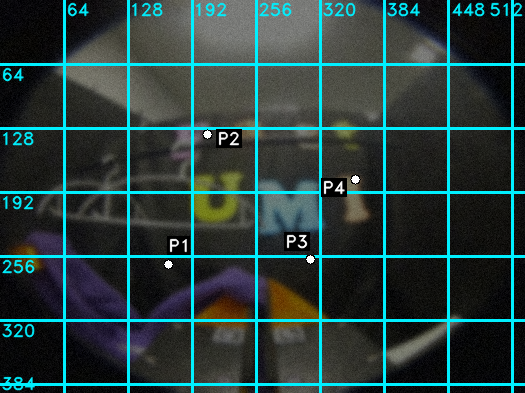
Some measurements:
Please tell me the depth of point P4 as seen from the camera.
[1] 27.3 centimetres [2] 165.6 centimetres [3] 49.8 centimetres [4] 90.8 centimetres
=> 4
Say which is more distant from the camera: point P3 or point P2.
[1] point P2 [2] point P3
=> 1
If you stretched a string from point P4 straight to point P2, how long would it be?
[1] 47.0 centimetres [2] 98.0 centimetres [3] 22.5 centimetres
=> 2
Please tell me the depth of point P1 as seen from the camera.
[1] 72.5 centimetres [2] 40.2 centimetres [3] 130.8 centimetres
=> 1
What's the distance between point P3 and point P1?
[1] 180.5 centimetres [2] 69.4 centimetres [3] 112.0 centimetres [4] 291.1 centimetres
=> 2
